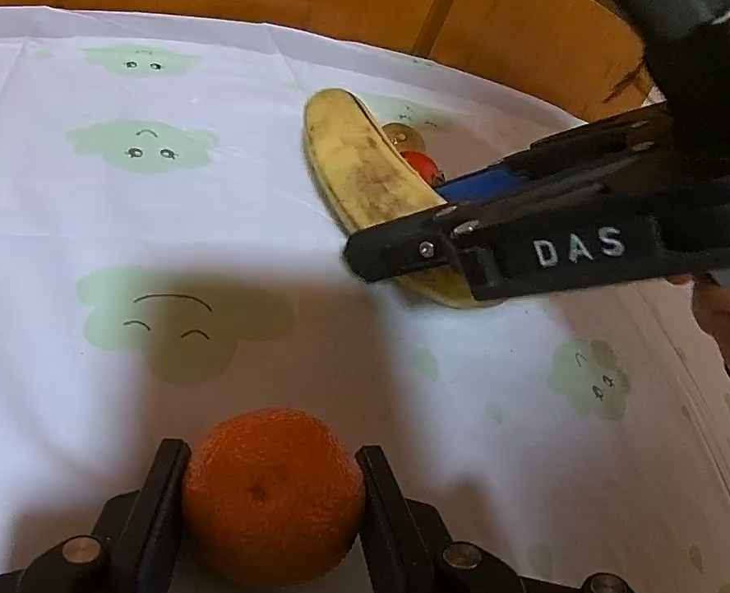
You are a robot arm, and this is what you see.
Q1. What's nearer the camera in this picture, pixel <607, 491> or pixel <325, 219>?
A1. pixel <607, 491>

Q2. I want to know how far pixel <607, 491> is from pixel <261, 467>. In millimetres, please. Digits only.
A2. 150

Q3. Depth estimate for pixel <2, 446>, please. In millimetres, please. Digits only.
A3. 96

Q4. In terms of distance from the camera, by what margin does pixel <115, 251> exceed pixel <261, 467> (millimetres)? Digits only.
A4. 63

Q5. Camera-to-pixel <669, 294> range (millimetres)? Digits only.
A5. 339

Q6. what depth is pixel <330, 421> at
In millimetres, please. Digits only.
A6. 146

